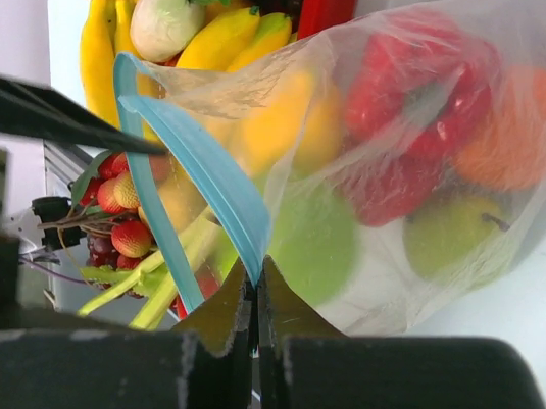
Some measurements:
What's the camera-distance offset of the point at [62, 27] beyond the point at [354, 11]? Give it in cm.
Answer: 40.7 centimeters
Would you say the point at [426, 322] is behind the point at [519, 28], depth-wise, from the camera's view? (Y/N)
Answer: Y
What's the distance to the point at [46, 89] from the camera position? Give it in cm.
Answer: 19.6 centimeters
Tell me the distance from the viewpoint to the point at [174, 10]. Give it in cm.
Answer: 31.9 centimeters
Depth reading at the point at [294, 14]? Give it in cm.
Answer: 33.3 centimeters
